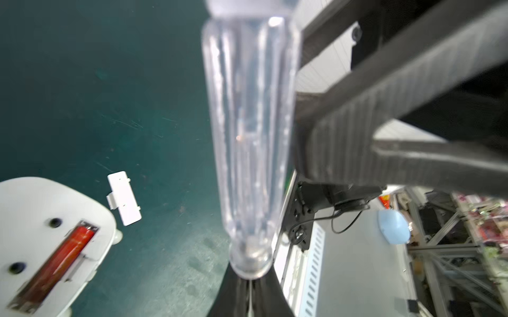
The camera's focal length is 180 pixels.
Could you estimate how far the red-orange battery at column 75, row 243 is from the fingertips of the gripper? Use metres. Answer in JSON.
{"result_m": 0.147}
